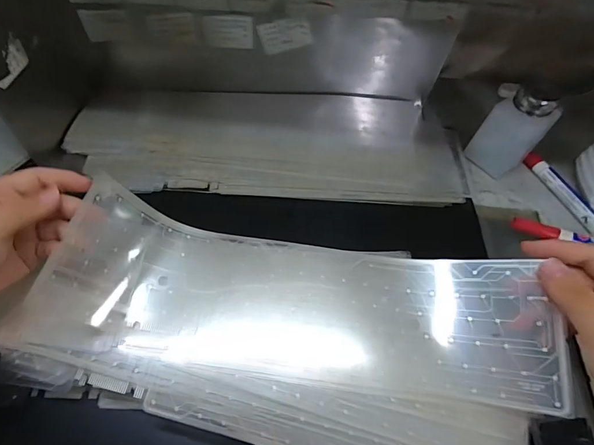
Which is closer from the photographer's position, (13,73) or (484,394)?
(484,394)

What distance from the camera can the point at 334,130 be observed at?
2.049ft

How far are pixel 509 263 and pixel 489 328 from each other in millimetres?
55

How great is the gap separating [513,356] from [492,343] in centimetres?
1.6

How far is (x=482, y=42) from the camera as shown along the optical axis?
0.608m

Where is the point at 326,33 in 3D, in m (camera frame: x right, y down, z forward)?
(0.031, -0.224, 0.454)

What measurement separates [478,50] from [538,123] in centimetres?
24.4

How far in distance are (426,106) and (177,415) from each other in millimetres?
503

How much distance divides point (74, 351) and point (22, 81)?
11.70 inches

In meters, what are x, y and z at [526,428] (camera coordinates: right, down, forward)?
(0.169, 0.155, 0.288)

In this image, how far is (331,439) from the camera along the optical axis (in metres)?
0.269

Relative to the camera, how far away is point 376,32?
0.464 metres

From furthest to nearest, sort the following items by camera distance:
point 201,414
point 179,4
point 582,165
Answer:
point 582,165 > point 179,4 > point 201,414

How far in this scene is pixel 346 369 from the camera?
0.289 m

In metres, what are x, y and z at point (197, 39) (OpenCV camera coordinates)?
(-0.131, -0.236, 0.471)

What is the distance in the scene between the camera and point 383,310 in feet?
1.046

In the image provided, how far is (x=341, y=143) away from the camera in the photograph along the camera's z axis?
0.622 metres

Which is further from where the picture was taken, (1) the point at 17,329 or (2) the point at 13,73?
(2) the point at 13,73

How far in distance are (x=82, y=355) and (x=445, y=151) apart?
1.480 feet

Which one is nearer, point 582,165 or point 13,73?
point 13,73

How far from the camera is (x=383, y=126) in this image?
59.1 cm

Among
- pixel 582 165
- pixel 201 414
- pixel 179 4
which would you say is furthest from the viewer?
pixel 582 165

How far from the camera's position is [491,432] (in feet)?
0.920
